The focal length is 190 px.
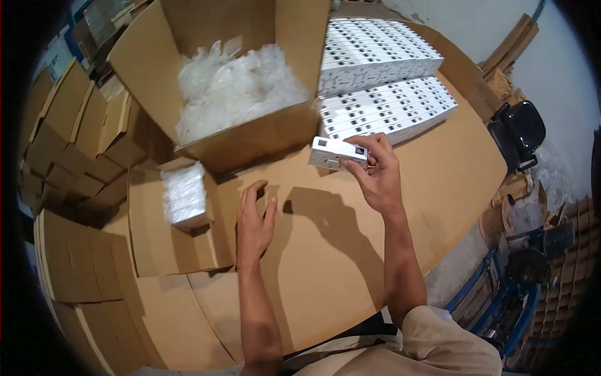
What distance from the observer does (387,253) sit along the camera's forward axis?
0.315 m

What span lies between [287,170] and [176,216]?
27.4 cm

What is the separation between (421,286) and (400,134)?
37.6cm

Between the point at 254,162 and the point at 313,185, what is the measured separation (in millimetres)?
156

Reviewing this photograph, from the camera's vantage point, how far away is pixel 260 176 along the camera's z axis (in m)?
0.439

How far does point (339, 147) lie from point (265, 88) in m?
0.308

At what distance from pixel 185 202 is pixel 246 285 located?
0.186 m

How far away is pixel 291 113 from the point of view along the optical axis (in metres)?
0.356

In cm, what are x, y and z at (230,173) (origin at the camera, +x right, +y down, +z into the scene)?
(-19.7, -0.4, 42.9)

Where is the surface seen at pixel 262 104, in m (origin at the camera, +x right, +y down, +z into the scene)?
(-0.107, -0.148, 0.377)

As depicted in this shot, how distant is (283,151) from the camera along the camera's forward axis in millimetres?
460

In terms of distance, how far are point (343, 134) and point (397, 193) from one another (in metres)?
0.185

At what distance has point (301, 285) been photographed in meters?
0.349

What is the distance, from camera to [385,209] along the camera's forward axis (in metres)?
0.277

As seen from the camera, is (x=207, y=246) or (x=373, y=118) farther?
(x=373, y=118)

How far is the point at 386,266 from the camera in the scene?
315 millimetres

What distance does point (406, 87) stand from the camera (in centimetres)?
49.8

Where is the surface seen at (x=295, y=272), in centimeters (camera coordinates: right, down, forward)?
(-3.7, 20.0, 36.1)

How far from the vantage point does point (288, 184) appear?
0.447m
